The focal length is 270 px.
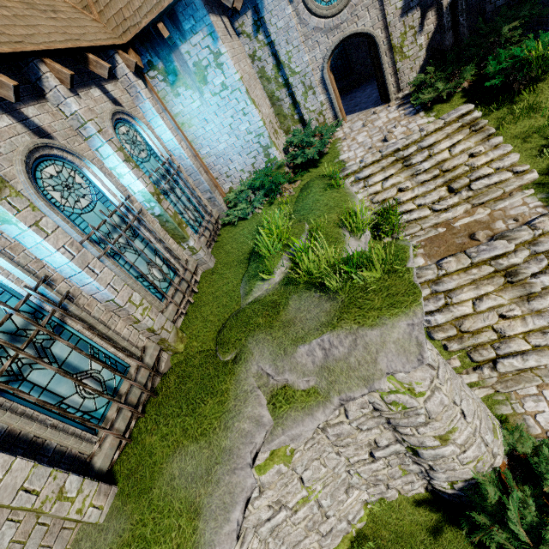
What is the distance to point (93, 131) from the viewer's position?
6.11m

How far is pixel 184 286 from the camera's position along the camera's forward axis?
7465 mm

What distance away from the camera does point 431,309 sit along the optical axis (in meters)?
7.14

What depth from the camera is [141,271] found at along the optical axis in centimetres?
621

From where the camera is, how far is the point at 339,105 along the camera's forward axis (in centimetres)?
1164

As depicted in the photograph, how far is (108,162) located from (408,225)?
8.45m

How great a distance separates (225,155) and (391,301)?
8674 millimetres

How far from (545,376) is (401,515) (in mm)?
4276

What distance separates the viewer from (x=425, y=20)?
975cm

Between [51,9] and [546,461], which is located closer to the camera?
[546,461]

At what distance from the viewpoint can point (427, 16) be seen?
31.8ft

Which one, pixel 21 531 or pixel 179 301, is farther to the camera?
pixel 179 301

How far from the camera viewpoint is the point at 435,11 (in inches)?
378

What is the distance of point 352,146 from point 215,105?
5227mm

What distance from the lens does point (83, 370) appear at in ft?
15.8

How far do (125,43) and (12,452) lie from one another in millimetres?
10025

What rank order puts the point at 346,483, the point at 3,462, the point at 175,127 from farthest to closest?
the point at 175,127, the point at 346,483, the point at 3,462

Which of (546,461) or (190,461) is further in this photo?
(546,461)

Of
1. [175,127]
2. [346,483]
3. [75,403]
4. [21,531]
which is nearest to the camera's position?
[21,531]

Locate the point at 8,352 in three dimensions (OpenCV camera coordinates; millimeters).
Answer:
(-3876, 1130, 3994)

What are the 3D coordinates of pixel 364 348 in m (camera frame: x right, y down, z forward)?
(1.42, 1.16, 4.30)

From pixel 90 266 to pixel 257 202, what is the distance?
6878 mm

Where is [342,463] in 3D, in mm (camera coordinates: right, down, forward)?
(1273, 3531, 5125)
